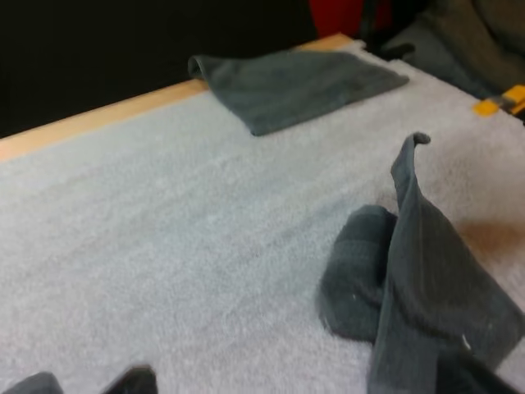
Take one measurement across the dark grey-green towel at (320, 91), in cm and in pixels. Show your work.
Physical span ~ 24.8 cm
Edge pixels: (216, 96), (395, 88)
Span in pixels = sqrt((395 - 216)**2 + (96 - 88)**2) = 179 px
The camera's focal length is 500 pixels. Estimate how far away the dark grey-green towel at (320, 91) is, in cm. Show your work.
Distance from the camera = focal length * physical span / span in pixels = 500 * 24.8 / 179 = 69.3 cm
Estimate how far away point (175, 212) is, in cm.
52.5
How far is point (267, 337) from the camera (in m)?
0.414
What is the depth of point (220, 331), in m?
0.419
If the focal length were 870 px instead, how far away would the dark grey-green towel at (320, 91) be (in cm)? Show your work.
Distance from the camera = focal length * physical span / span in pixels = 870 * 24.8 / 179 = 120.5 cm
